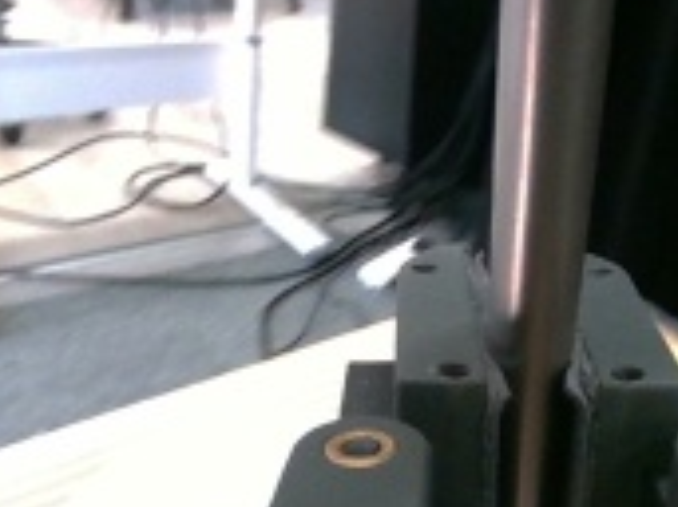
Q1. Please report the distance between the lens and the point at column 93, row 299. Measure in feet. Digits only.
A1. 5.9

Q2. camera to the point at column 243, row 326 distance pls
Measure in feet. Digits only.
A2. 5.7

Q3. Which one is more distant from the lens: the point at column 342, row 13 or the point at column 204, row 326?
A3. point at column 342, row 13

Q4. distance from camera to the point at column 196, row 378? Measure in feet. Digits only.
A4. 5.2

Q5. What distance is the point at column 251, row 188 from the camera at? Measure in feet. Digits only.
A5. 7.3

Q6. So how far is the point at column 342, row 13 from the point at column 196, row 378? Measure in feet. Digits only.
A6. 3.7

